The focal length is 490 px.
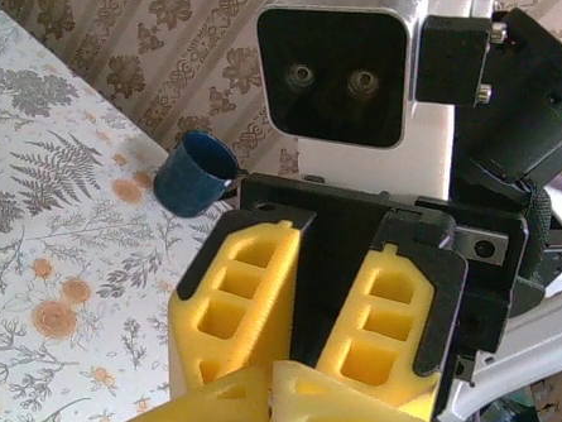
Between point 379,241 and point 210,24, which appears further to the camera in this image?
point 210,24

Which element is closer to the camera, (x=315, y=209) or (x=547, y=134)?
(x=315, y=209)

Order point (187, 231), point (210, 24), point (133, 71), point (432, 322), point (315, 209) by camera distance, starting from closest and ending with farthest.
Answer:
point (432, 322) → point (315, 209) → point (187, 231) → point (210, 24) → point (133, 71)

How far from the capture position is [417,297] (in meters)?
0.123

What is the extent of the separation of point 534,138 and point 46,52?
0.693 meters

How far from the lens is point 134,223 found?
1.924 ft

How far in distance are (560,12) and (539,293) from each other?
0.477 m

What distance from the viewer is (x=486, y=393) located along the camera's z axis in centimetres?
44.5

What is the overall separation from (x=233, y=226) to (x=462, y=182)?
0.117 metres

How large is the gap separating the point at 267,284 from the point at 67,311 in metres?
0.383

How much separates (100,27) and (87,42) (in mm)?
35

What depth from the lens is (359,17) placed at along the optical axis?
12.5 cm

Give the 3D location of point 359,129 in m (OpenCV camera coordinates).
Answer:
(0.023, -0.024, 0.148)

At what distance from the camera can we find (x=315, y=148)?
0.568 feet

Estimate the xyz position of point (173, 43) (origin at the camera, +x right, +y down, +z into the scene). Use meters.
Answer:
(-0.158, -0.246, 0.716)

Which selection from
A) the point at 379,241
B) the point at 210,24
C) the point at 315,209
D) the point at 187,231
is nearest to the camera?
the point at 379,241

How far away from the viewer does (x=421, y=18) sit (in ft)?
0.412

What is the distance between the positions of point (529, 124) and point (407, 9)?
0.101 m

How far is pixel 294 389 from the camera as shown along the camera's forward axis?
0.258ft

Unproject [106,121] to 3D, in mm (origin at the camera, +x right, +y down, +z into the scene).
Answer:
(-246, -126, 684)

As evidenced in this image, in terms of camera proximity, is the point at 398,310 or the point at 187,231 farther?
the point at 187,231

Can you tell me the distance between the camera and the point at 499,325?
15.7 centimetres

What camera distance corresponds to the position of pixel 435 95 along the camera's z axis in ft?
0.444
